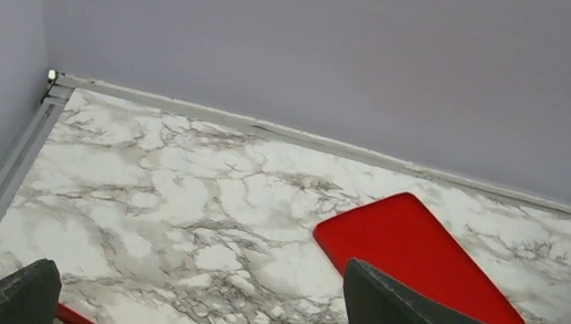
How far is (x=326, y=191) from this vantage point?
734 mm

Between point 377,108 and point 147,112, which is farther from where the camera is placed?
point 377,108

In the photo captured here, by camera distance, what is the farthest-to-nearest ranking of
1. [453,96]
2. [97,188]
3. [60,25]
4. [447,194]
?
[447,194] → [453,96] → [60,25] → [97,188]

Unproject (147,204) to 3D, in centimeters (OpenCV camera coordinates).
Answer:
(-18.2, 5.5, 61.2)

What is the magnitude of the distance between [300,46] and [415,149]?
0.899ft

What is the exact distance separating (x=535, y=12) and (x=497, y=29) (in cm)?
4.4

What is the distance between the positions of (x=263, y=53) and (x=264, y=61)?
0.013 m

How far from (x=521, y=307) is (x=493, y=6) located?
0.407m

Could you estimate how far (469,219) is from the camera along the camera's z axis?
79.3cm

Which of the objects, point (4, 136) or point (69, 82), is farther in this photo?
point (69, 82)

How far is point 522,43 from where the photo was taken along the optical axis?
709 millimetres

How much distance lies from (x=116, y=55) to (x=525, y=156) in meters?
0.680

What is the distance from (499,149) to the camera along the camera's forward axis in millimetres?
834

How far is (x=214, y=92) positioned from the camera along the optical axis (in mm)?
775

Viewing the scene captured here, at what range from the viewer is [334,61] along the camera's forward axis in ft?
2.407

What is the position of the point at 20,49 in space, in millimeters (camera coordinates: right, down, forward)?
(-362, -155, 628)

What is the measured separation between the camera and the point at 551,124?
31.37 inches

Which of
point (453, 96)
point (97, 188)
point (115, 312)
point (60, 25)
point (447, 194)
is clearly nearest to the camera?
point (115, 312)

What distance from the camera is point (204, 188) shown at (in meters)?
0.662

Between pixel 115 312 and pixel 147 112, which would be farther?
pixel 147 112

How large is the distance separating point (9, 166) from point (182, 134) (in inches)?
9.83

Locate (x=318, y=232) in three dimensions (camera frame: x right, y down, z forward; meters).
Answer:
(0.044, 0.098, 0.665)

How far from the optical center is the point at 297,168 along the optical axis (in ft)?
2.455
